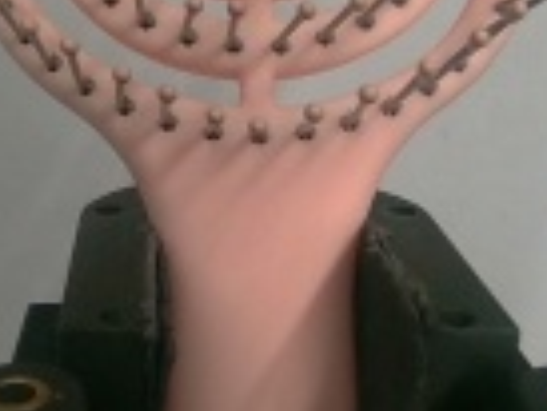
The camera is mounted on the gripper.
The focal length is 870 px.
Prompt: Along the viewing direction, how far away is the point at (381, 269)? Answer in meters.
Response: It's roughly 0.087 m from the lens.

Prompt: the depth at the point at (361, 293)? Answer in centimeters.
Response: Its depth is about 9.1 cm.

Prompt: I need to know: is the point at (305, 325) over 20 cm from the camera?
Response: nope

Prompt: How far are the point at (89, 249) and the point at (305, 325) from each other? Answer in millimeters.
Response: Best guess: 23 mm.

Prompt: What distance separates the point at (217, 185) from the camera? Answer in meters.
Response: About 0.084 m from the camera.

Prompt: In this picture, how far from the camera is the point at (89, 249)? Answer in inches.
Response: I'd say 3.5 in.

